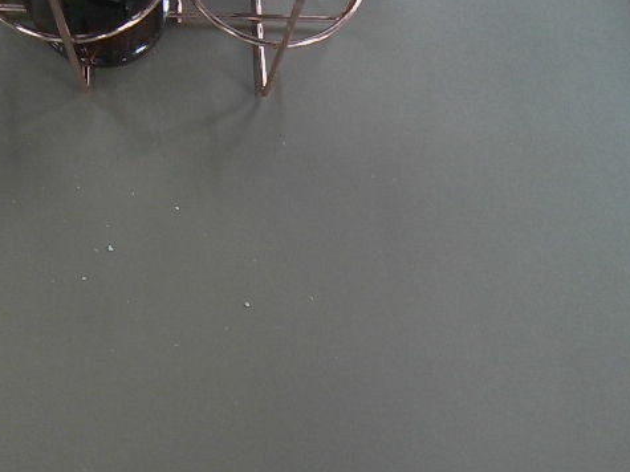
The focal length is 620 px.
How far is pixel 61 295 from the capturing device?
0.28m

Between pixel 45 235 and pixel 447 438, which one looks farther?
pixel 447 438

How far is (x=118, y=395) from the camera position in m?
0.28

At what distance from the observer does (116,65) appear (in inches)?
11.90

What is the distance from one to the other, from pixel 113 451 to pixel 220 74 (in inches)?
7.46

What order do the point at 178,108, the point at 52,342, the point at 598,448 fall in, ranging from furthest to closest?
the point at 598,448, the point at 178,108, the point at 52,342

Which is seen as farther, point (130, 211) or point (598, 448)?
point (598, 448)

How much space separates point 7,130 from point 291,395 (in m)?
0.19

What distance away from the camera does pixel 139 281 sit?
0.957 ft

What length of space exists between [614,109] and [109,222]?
0.965 ft

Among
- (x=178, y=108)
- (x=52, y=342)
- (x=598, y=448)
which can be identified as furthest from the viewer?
(x=598, y=448)

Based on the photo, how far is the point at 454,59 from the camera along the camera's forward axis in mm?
349

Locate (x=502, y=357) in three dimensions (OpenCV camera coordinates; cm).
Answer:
(9.7, 6.3, 32.7)

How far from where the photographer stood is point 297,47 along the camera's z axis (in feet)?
1.08

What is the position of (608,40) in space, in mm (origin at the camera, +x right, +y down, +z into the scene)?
(178, -119, 374)

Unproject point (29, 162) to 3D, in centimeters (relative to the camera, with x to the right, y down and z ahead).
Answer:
(-13.6, -3.5, 28.8)

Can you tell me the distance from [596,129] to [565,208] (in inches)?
2.13

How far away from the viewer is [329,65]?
0.33 metres

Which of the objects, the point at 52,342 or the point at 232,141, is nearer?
the point at 52,342

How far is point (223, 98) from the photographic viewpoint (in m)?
0.32

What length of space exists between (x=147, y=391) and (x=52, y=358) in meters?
0.04

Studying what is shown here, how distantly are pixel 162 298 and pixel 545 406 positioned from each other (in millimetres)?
205

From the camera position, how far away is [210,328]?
29.6 cm
